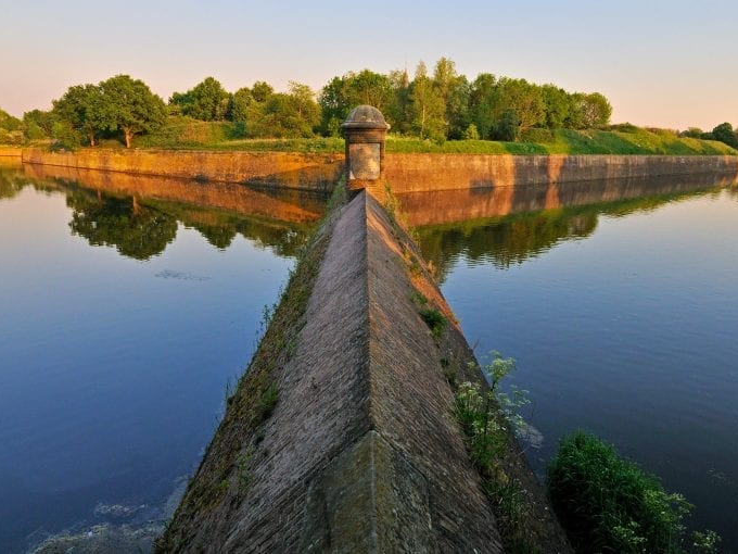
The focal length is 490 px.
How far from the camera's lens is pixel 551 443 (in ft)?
27.1

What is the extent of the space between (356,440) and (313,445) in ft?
1.93

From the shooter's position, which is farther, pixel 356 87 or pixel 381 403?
pixel 356 87

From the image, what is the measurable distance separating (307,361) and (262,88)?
7035 cm

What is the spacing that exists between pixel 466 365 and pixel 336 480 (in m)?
5.02

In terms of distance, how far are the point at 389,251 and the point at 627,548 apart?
653 centimetres

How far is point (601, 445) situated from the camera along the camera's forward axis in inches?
249

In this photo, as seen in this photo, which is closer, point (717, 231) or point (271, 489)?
point (271, 489)

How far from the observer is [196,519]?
4.72 metres

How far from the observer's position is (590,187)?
49.6m

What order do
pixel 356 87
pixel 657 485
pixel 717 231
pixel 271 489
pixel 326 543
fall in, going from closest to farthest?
1. pixel 326 543
2. pixel 271 489
3. pixel 657 485
4. pixel 717 231
5. pixel 356 87

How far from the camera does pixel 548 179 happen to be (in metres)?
52.2

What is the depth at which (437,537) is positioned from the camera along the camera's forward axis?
298 centimetres

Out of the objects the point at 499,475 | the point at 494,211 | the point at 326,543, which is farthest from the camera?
the point at 494,211

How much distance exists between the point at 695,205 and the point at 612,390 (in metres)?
35.6

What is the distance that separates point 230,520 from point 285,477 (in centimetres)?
66

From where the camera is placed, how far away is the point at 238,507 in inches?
158

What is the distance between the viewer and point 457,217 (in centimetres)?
3023

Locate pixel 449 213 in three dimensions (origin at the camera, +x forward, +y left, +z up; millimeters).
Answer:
(31732, -5282, 4140)

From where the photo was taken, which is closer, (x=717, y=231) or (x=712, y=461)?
(x=712, y=461)

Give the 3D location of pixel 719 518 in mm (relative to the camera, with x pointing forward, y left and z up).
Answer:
(6651, -4827, -3329)

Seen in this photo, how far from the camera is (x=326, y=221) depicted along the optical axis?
702 inches

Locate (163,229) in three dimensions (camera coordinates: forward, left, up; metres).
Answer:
(26.16, 10.94, 2.51)
